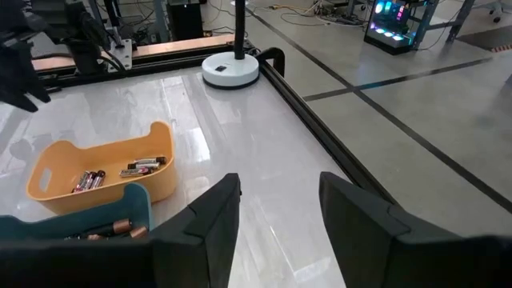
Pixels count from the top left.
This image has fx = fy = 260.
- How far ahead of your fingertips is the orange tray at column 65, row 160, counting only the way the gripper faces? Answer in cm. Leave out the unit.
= 21.0
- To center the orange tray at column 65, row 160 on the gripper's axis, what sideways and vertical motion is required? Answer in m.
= 0.259 to the left, 0.083 down
